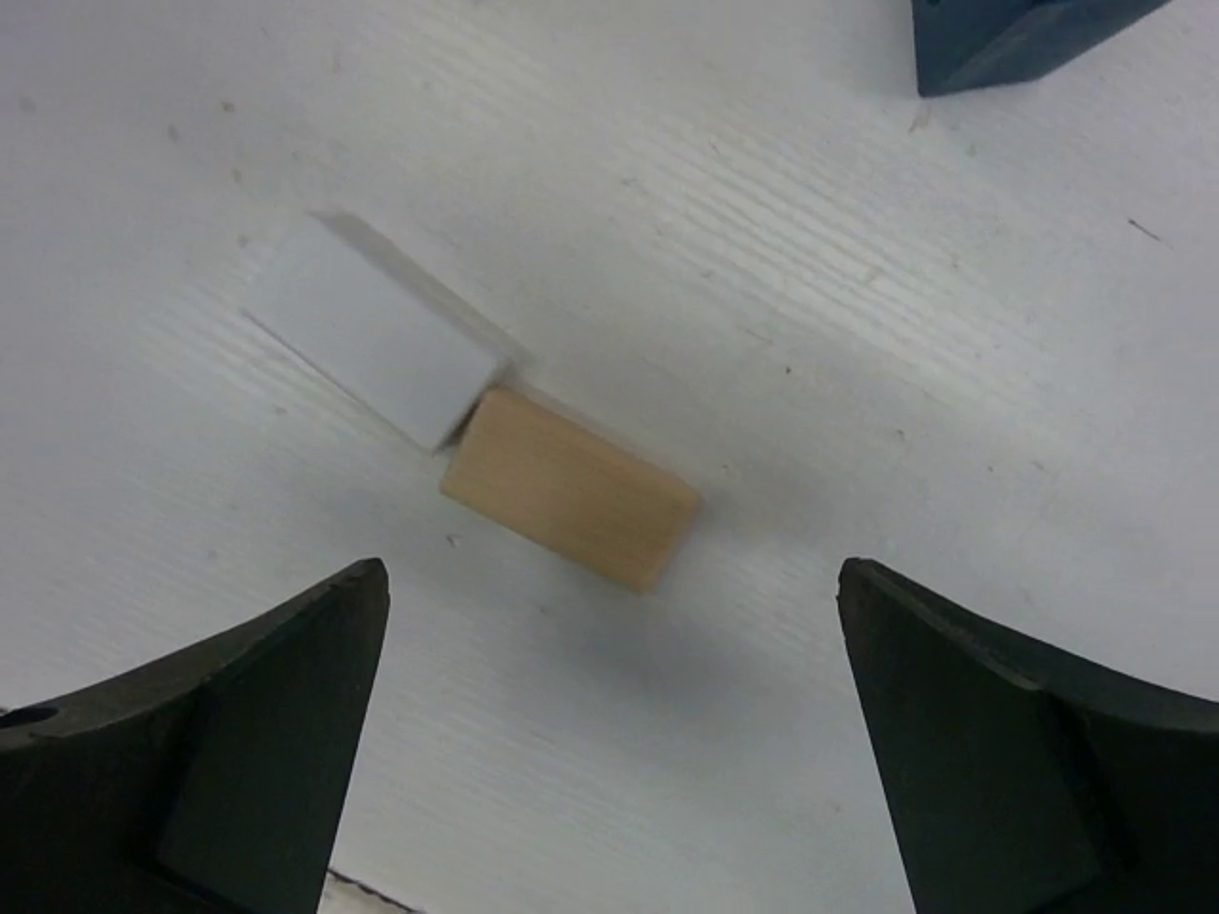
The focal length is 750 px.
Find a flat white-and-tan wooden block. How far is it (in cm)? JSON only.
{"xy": [477, 438], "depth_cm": 18.1}
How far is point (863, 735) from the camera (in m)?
0.211
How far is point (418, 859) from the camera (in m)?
0.225
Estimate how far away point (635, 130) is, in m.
0.180
